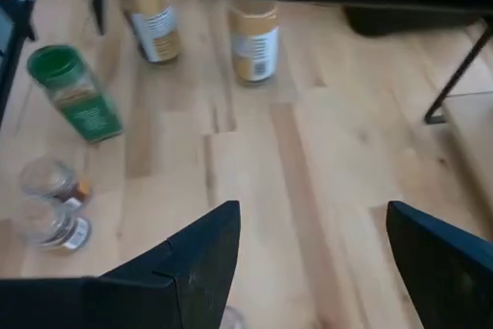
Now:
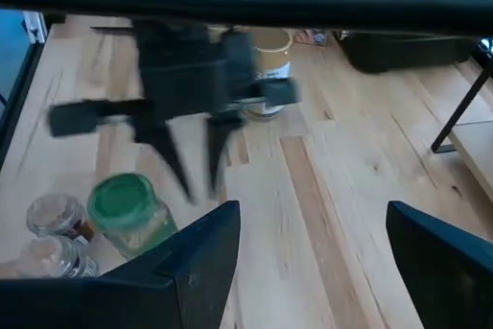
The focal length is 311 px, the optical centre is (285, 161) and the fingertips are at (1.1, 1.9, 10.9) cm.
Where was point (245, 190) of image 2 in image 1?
[229, 158]
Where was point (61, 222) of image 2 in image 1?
[52, 185]
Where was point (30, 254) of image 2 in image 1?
[24, 214]
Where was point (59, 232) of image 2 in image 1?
[50, 195]
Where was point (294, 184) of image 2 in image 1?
[281, 153]
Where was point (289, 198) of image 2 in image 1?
[273, 167]
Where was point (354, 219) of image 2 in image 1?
[336, 190]
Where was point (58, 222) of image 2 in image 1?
[48, 185]
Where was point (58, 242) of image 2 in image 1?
[49, 204]
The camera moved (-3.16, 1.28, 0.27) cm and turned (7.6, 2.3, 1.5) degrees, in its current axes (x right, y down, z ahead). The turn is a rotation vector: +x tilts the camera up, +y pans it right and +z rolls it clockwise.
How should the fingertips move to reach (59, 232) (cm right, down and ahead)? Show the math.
Same point in image 1: (50, 195)
Lens distortion: small
Corrected for the turn = (50, 195) rotated by (-7.6, -2.3, -1.5) degrees = (25, 246)
Disparity in x = 25 - 59 = -34 px
Pixels from centre = 25 - 285 = -260 px
Depth = (focal length × move right - pixels from centre × move ahead) / disparity = (311 × (-3.16) - (-260) × 0.27) / (-34) = (-982.76 - (-70.2)) / (-34) = -912.56 / (-34) = 26.8 cm
Right of the camera ≈ -19.7 cm
Down from the camera ≈ 6.2 cm
From the fingertips = (right, down, depth) - fingertips = (-19.7, 6.2, 26.8) - (1.1, 1.9, 10.9) = (-20.8, 4.3, 15.9) cm
If I closed now, would that point be between the fingertips? no
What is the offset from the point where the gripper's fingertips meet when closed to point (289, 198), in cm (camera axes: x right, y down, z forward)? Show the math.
Same point in image 1: (273, 167)
Lens distortion: small
Corrected for the turn = (273, 167) rotated by (-7.6, -2.3, -1.5) degrees = (261, 209)
Disparity in x = 261 - 289 = -28 px
Pixels from centre = 261 - 285 = -24 px
Depth = (focal length × move right - pixels from centre × move ahead) / disparity = (311 × (-3.16) - (-24) × 0.27) / (-28) = (-982.76 - (-6.48)) / (-28) = -976.28 / (-28) = 34.9 cm
Right of the camera = (x - centre x) × depth / focal length = (289 - 285) × 34.9 / 311 = 0.4 cm
Down from the camera = (y - centre y) × depth / focal length = (198 - 161) × 34.9 / 311 = 4.2 cm
From the fingertips = (right, down, depth) - fingertips = (0.4, 4.2, 34.9) - (1.1, 1.9, 10.9) = (-0.7, 2.3, 24.0) cm
If I closed now, would that point be between the fingertips? no
